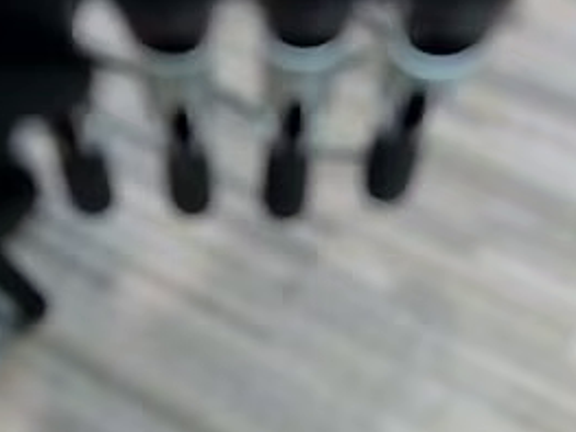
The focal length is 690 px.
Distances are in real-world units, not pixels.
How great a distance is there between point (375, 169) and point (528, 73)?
63.1 centimetres

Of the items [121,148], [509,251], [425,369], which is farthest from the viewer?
[121,148]

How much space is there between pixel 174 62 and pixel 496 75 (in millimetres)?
647

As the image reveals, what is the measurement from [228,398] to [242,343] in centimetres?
5.1

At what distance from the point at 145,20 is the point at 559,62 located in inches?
27.60

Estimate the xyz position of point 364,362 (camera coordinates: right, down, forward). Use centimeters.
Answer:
(6.6, 12.6, 58.5)

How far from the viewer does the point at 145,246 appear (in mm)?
652

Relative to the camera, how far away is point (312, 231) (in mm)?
656

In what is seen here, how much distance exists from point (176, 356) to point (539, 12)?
1.729 ft

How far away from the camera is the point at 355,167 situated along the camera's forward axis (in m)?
0.69

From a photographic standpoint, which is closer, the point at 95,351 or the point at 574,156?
the point at 95,351

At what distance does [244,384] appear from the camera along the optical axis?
0.58 m

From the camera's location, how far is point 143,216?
67.0 cm

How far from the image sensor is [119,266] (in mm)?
642

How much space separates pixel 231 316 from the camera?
2.003 feet

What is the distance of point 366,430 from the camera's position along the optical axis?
554 millimetres

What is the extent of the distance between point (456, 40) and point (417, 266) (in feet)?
1.68

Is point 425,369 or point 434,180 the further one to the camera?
point 434,180

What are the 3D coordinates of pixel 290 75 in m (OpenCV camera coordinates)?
(0.000, -0.032, 0.170)

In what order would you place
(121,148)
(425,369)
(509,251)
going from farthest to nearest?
1. (121,148)
2. (509,251)
3. (425,369)

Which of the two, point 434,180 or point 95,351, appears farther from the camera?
point 434,180

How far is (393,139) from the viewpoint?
0.526ft

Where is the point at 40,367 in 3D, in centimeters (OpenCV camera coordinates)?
(-21.8, 13.3, 58.9)
